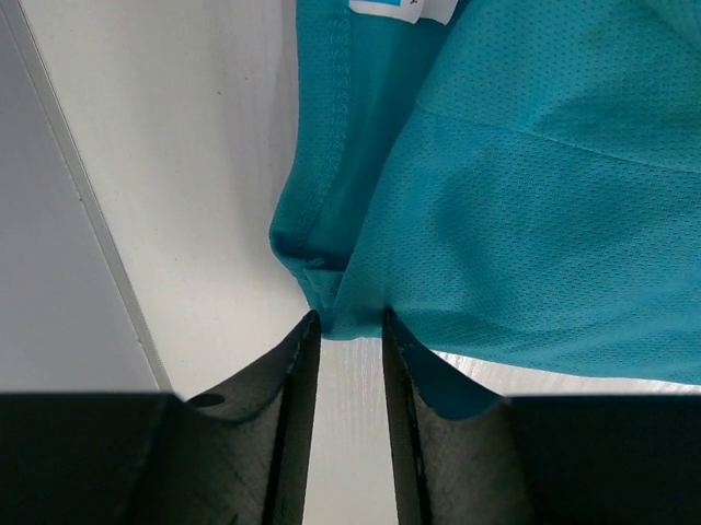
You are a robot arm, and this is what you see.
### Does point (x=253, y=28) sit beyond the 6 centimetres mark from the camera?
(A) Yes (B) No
A

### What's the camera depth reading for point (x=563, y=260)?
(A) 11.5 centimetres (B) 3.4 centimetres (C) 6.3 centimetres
A

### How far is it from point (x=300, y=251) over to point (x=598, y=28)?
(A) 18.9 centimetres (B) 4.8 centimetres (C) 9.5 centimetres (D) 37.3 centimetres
C

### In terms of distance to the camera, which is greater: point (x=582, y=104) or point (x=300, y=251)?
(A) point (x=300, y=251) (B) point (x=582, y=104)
A

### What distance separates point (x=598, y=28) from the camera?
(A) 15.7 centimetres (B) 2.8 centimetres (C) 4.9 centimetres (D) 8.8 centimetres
D

